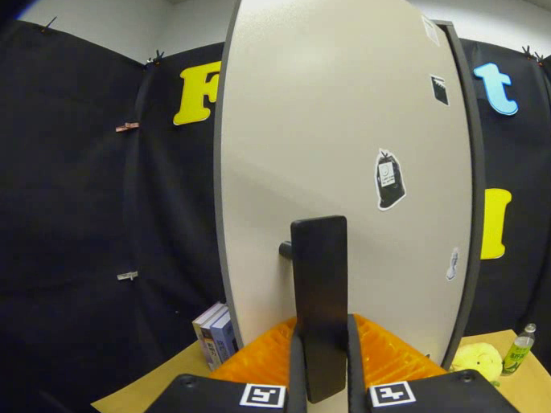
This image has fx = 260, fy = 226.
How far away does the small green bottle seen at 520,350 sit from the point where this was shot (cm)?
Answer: It's about 32.2 centimetres away.
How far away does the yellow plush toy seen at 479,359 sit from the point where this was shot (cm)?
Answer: It's about 39.0 centimetres away.
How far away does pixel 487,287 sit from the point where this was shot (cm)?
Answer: It's about 73.0 centimetres away.
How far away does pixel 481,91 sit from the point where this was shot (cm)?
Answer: It's about 66.5 centimetres away.
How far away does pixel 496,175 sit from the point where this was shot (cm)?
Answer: It's about 68.8 centimetres away.
